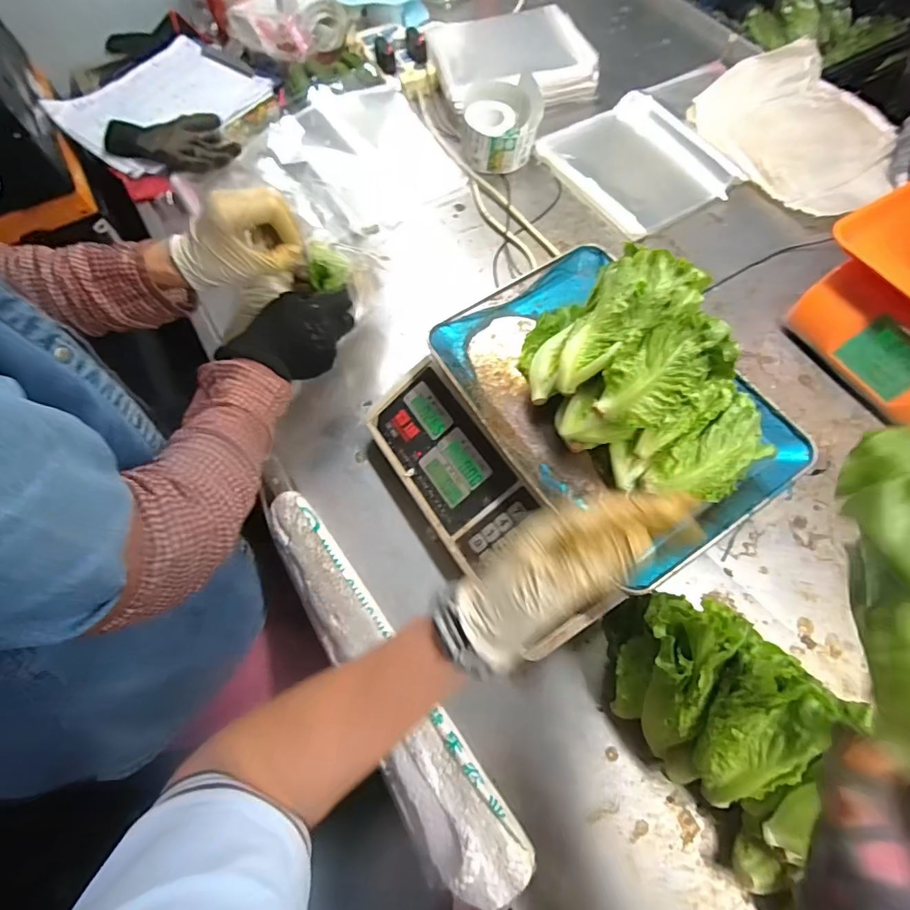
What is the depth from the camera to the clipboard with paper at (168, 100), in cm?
78.7
